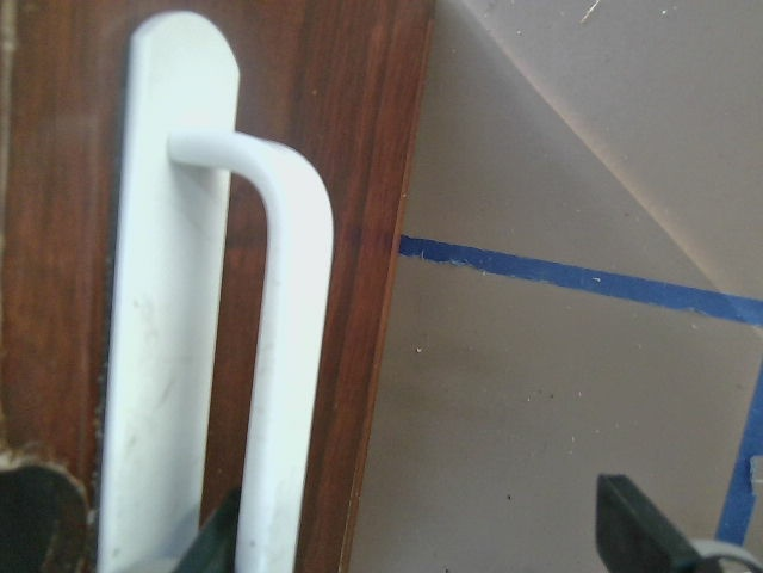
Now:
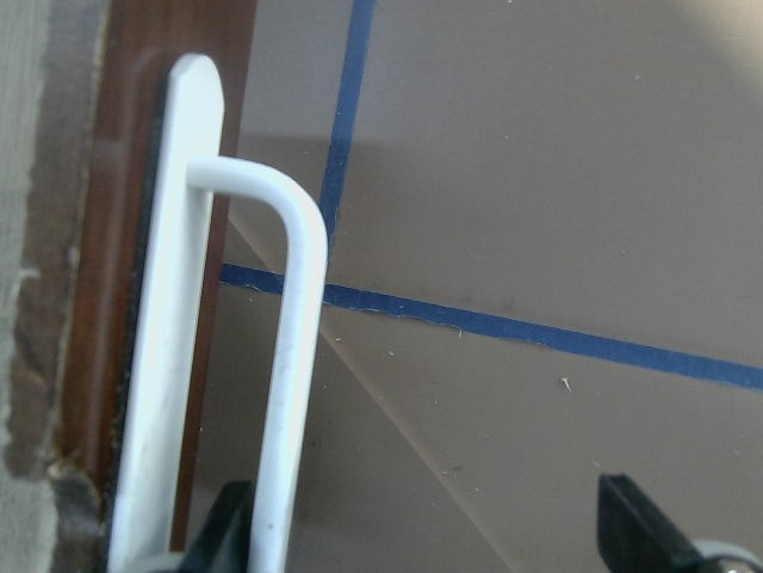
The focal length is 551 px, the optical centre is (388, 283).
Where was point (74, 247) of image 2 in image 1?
moved
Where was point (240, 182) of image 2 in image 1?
moved
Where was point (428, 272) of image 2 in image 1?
out of view
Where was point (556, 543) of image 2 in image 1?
out of view
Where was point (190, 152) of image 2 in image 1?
moved
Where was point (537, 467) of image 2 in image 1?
out of view
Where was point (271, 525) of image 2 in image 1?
moved
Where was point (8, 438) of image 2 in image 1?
out of view
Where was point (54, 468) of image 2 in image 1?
moved
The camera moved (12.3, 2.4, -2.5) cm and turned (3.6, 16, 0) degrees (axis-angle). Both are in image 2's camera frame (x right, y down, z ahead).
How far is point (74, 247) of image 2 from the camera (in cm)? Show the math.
In image 1: it moved, so can't triangulate
Estimated depth ≈ 10.2 cm
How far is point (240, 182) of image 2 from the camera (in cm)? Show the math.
In image 1: it moved, so can't triangulate
Estimated depth ≈ 11.9 cm
